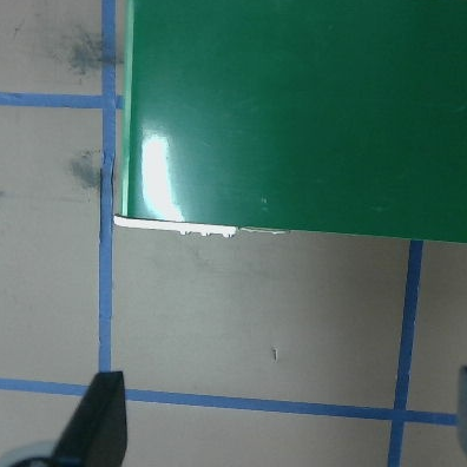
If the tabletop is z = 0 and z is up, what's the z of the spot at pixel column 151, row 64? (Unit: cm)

7.0 centimetres.

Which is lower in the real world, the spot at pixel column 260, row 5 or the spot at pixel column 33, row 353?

The spot at pixel column 33, row 353.

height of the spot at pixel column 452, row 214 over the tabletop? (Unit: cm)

7.1 centimetres.

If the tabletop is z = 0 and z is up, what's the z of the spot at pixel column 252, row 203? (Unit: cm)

7.1 centimetres.

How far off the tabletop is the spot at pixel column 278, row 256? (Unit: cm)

0.0 centimetres.

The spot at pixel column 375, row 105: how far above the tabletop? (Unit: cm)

6.9 centimetres.

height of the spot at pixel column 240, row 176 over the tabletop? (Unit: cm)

7.1 centimetres.

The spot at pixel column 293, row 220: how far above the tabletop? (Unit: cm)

7.1 centimetres.

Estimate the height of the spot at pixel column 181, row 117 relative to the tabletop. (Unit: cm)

7.0 centimetres.

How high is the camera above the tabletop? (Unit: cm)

41.2 centimetres.

